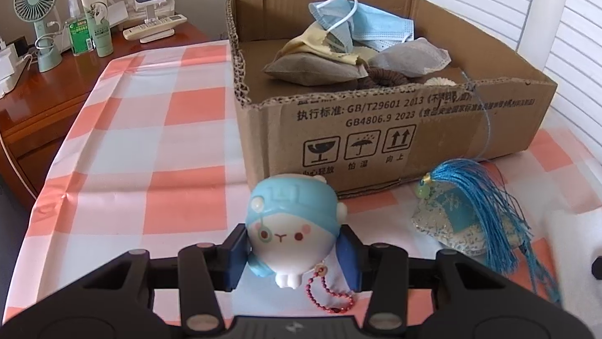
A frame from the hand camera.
After the wrist spins the camera 360 degrees about its viewing axis, where does the wooden nightstand at (37, 115) appear, right or left?
left
Suppose the robot spins its wrist half a turn around the camera's viewing axis. Would the blue face mask at (365, 30) then appear right or left of the wooden nightstand at (37, 115)?
left
A time-of-flight sensor at the camera times light round trips. Which gives the shorter round trip: the small plush toy at (296, 217) or the blue face mask at (365, 30)?
the small plush toy
Looking at this photo, which side of the blue tassel at (493, 204) holds the blue face mask at (365, 30), right or left?
left
If the picture were reflected across its vertical centre line, is the blue tassel at (493, 204) then to the right or left of the small plush toy at (296, 217)?
left
First claim: the blue face mask at (365, 30) is closer to the camera than the blue tassel at (493, 204). Second claim: the blue tassel at (493, 204) is closer to the camera than the blue face mask at (365, 30). Which should be accepted, the second claim or the first claim?
the second claim
